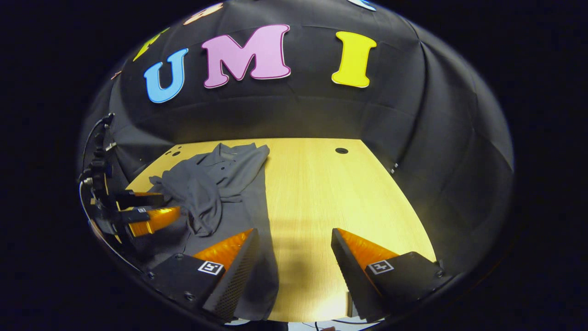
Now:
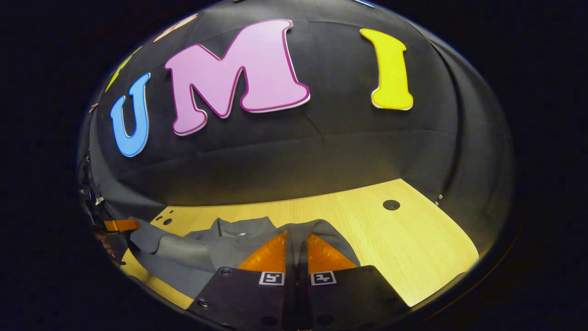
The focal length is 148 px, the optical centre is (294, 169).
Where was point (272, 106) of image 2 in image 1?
[268, 76]
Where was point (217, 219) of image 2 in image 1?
[219, 144]
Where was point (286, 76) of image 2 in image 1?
[278, 61]
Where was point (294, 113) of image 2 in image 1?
[280, 81]
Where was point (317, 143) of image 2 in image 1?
[293, 100]
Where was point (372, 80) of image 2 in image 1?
[335, 66]
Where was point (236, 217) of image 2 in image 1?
[233, 145]
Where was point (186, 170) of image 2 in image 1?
[205, 112]
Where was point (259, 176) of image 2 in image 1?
[253, 118]
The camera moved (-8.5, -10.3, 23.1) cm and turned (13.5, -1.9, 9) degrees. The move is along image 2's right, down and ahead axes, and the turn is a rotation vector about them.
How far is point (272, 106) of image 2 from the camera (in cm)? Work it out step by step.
Match in image 1: (268, 76)
Lens distortion: too large to triangulate
Estimated depth ≈ 29.5 cm
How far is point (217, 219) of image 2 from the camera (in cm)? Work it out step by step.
Match in image 1: (219, 144)
Lens distortion: too large to triangulate
Estimated depth ≈ 39.3 cm
